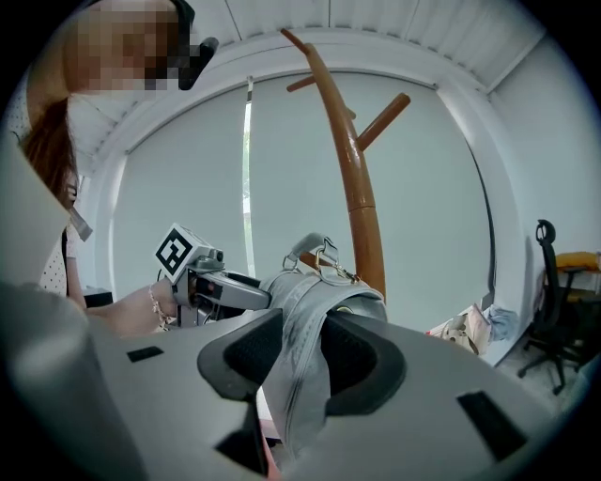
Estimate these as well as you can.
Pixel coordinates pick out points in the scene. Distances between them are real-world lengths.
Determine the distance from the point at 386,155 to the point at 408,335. Somewhere around 89.3cm.
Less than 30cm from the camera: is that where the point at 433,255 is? no
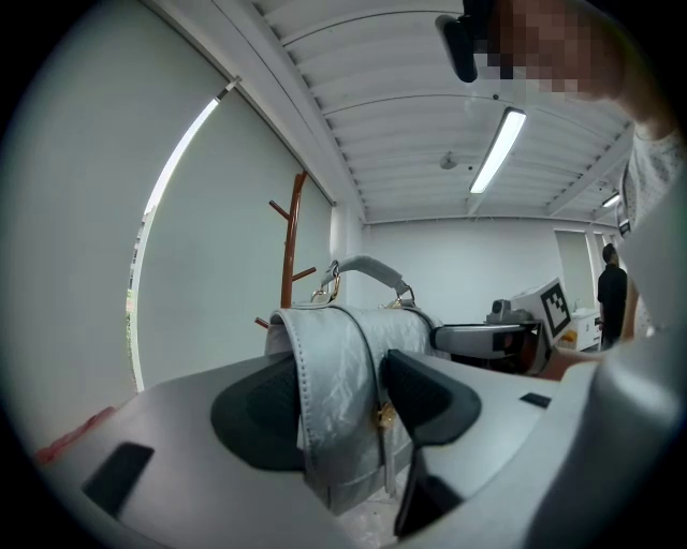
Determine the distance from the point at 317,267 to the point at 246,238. Somewhere around 93.4cm.
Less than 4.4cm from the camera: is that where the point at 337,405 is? no
